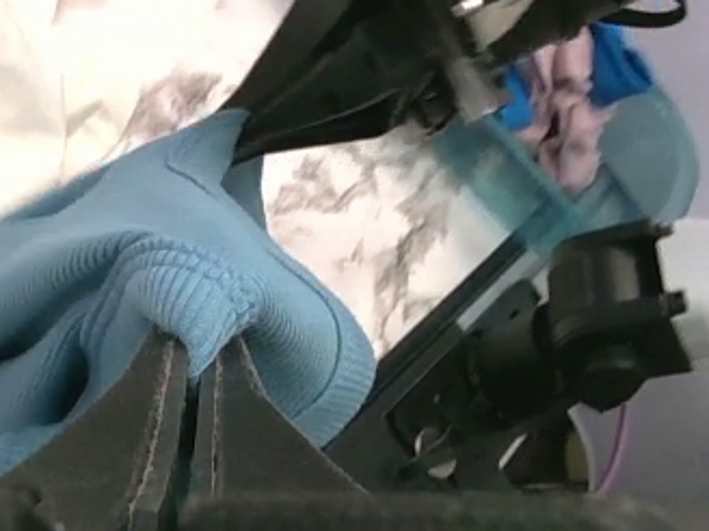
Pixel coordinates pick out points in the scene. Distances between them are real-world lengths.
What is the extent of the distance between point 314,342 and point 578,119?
0.556 metres

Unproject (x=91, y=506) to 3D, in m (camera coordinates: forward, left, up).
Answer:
(0.073, 0.023, -0.021)

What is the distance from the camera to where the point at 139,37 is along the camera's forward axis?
0.515 metres

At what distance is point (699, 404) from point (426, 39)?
1.891 feet

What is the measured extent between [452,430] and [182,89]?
26.8 centimetres

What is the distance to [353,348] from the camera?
157 mm

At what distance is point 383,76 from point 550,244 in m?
0.432

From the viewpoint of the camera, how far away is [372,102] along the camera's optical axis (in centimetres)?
28.6

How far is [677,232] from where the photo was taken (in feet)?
1.572

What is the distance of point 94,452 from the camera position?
8.9 centimetres

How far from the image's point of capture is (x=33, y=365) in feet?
0.521

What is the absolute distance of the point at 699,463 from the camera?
696 millimetres

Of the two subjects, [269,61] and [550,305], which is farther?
[550,305]

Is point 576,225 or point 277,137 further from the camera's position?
point 576,225

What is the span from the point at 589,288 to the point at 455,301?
130mm

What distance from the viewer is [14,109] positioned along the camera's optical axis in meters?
0.373

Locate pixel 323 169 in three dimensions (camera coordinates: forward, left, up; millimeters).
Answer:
(571, 22, 65)

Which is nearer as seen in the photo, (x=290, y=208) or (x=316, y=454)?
(x=316, y=454)

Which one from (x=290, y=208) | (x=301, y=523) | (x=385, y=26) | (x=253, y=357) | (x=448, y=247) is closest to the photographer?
(x=301, y=523)

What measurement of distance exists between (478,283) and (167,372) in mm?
521

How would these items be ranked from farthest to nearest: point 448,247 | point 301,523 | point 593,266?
point 448,247 > point 593,266 > point 301,523

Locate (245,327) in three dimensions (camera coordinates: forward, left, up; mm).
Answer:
(132, 17, -10)

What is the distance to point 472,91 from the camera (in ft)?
0.906
